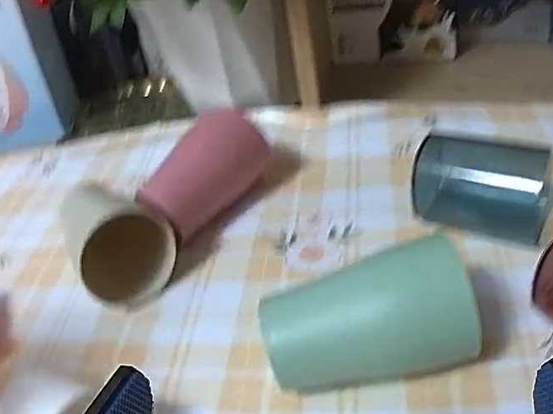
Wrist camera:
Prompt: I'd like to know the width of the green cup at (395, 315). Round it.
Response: 6 cm

